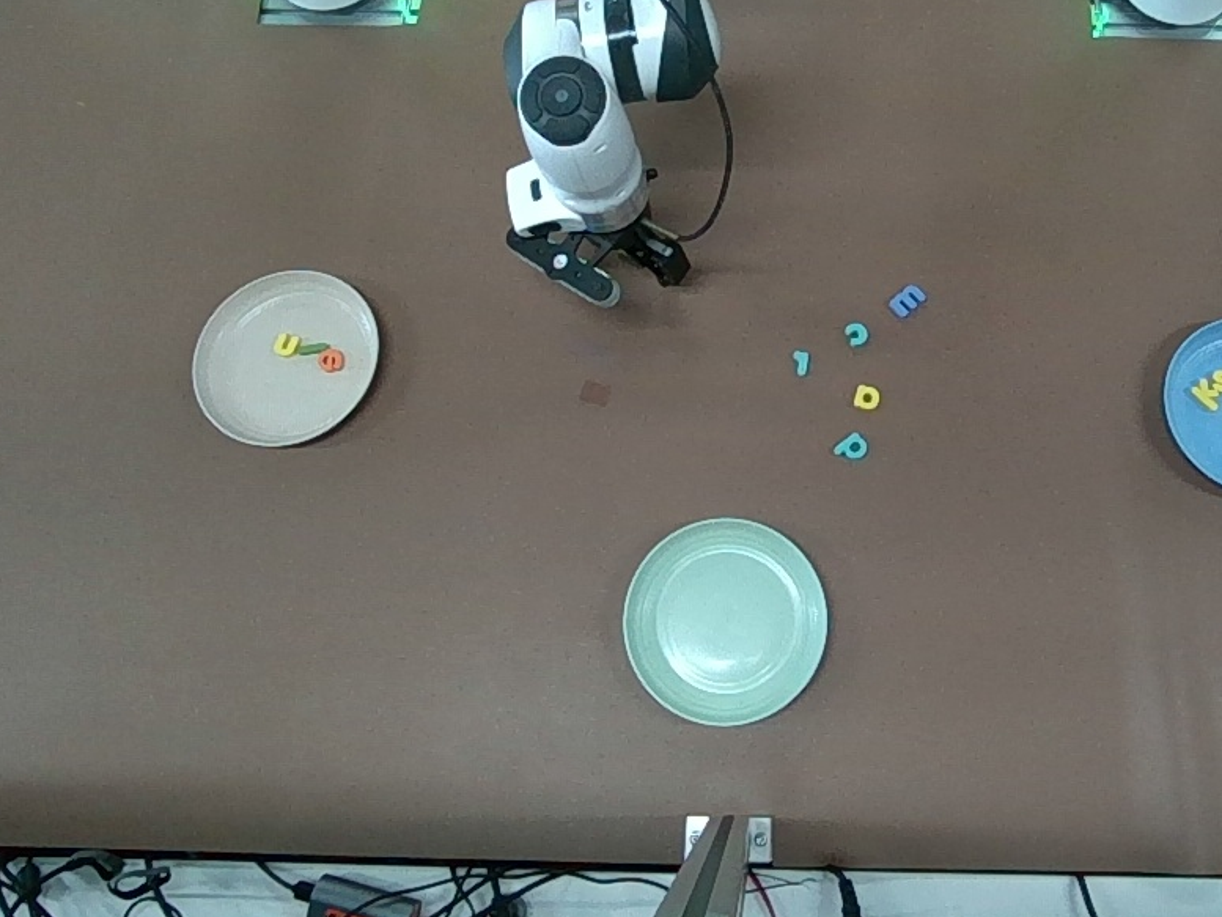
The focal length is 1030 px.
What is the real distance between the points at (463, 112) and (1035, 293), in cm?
70.1
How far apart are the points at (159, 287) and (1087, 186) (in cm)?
106.3
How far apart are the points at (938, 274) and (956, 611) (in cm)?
37.2
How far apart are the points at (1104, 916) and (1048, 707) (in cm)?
18.7
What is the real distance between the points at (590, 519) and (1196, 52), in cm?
90.9
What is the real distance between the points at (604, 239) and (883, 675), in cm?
50.6
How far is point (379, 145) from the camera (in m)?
1.210
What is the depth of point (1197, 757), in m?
0.981
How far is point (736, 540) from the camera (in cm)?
104.9
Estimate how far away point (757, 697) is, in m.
1.002
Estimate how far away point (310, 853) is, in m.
0.959
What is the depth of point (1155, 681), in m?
1.007
